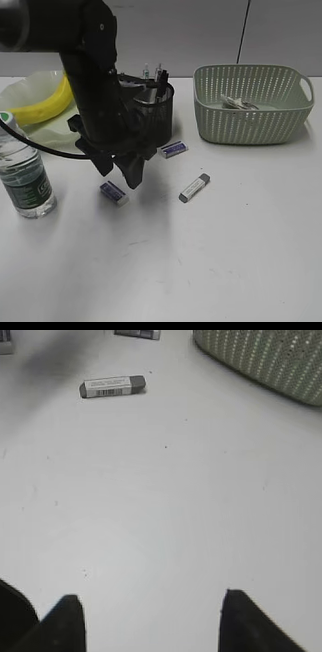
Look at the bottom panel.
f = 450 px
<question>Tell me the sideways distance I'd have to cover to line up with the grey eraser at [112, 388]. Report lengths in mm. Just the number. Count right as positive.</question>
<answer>-34</answer>
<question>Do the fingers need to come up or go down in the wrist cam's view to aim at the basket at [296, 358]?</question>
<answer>up</answer>
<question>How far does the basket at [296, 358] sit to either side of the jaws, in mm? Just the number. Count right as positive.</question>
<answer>+138</answer>
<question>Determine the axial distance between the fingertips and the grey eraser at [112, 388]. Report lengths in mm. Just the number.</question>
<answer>360</answer>
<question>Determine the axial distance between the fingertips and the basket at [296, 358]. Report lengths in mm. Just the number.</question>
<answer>350</answer>
